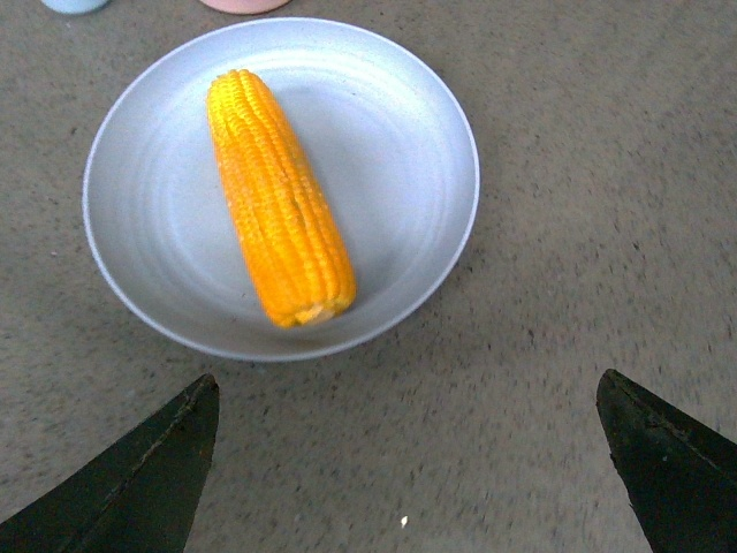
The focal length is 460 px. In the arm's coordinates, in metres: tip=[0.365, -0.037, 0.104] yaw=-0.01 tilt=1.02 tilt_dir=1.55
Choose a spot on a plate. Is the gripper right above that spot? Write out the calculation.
Plate: pixel (382, 129)
Going straight down, the gripper lands at: (376, 466)
Error right in the picture: about 0.003 m
Error up in the picture: about 0.200 m
Picture right, in the arm's axes = (cos(yaw), sin(yaw)) = (cos(-0.01), sin(-0.01)) = (1.000, -0.010)
Picture up, in the arm's axes = (-sin(yaw), cos(yaw)) = (0.010, 1.000)
Move = error right * picture right + error up * picture up = 0.003 * (1.000, -0.010) + 0.200 * (0.010, 1.000) = (0.005, 0.200) m
Goal = tip + move = (0.365, -0.037) + (0.005, 0.200) = (0.370, 0.163) m
Length of the move = sqrt(0.005^2 + 0.200^2) = 0.200 m
Lined up (within 0.02 m)? 0.200 >= 0.02, so no
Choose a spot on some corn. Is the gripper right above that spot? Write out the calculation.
Corn: pixel (295, 256)
Going straight down, the gripper lands at: (376, 466)
Error right in the picture: about -0.042 m
Error up in the picture: about 0.089 m
Picture right, in the arm's axes = (cos(yaw), sin(yaw)) = (cos(-0.01), sin(-0.01)) = (1.000, -0.010)
Picture up, in the arm's axes = (-sin(yaw), cos(yaw)) = (0.010, 1.000)
Move = error right * picture right + error up * picture up = -0.042 * (1.000, -0.010) + 0.089 * (0.010, 1.000) = (-0.041, 0.089) m
Goal = tip + move = (0.365, -0.037) + (-0.041, 0.089) = (0.324, 0.052) m
Length of the move = sqrt((-0.041)^2 + 0.089^2) = 0.098 m
Lined up (within 0.02 m)? 0.098 >= 0.02, so no
